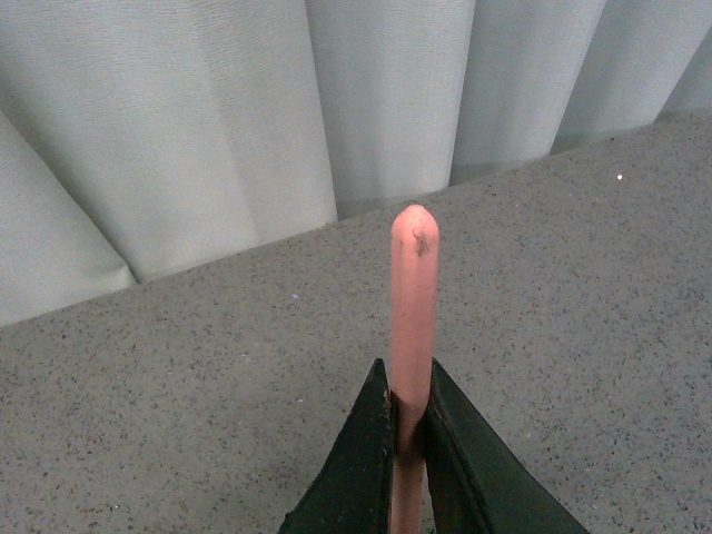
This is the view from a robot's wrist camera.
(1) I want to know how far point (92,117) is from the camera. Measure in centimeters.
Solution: 25.3 cm
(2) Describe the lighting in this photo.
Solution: Soft, fairly even and muted
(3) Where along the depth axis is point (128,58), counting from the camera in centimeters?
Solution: 23.0 cm
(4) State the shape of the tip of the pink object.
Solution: Rounded and blunt
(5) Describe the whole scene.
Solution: A slender pink stick points upward between two dark gripper fingers at the bottom of the view. Behind it is a speckled gray surface, with pale gray fabric hanging in folds along its far edge.
